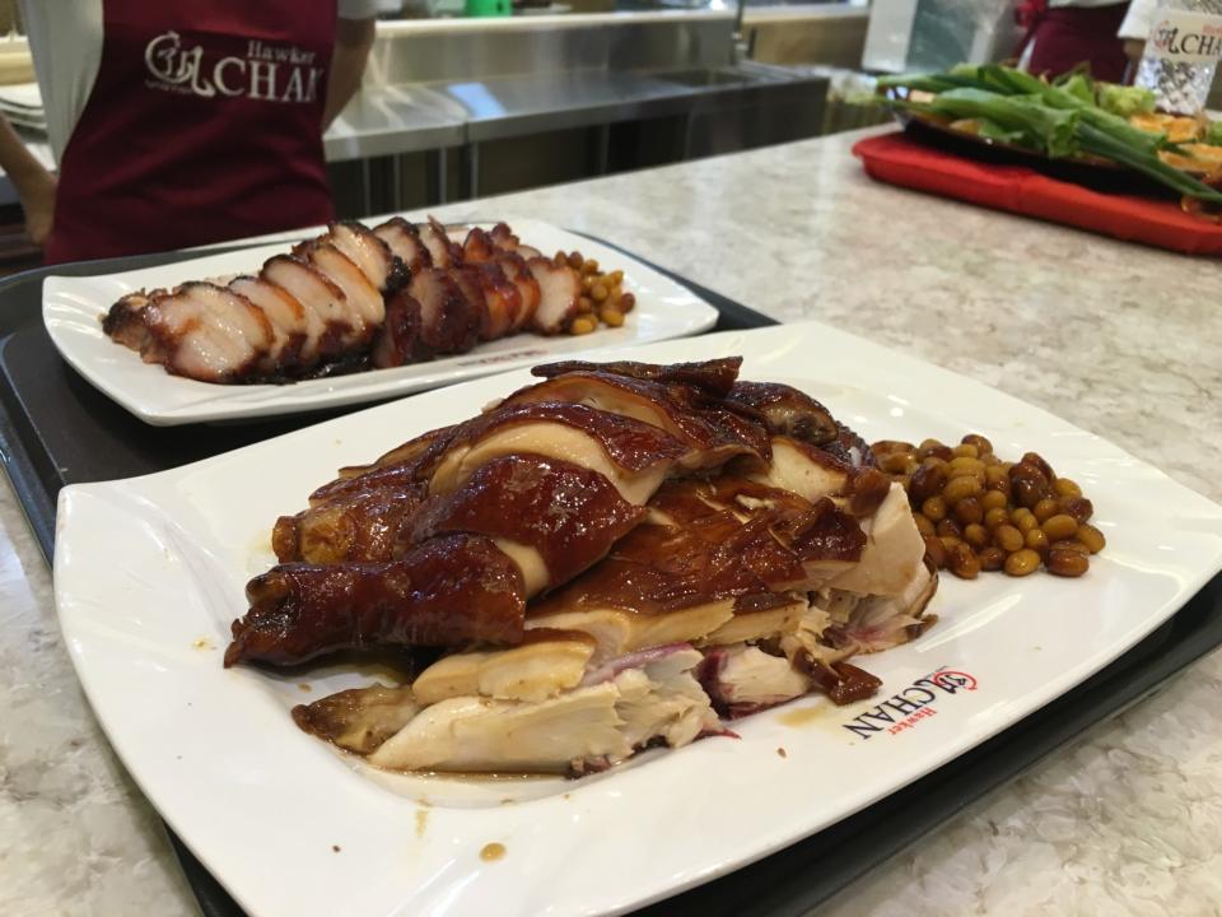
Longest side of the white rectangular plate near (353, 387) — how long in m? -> 0.290
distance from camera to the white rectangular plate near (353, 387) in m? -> 0.602
